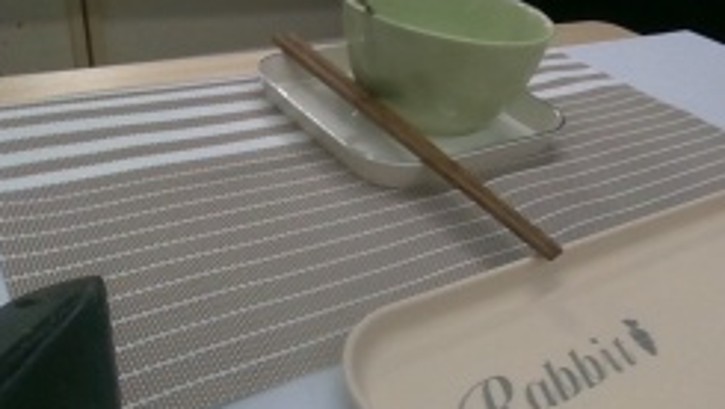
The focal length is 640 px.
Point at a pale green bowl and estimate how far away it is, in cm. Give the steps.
Location: (445, 51)
Endpoints: (343, 29), (528, 82)
Apparent span = √((528 − 343)² + (82 − 29)²) = 192 px
Physical span ≈ 10.5 cm
Distance = focal length × physical span / apparent span = 640 × 10.5 / 192 = 35.0 cm
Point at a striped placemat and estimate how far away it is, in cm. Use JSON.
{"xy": [161, 188], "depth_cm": 30.3}
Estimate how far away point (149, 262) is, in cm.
25.9
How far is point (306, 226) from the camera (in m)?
0.292
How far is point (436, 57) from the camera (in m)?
0.325
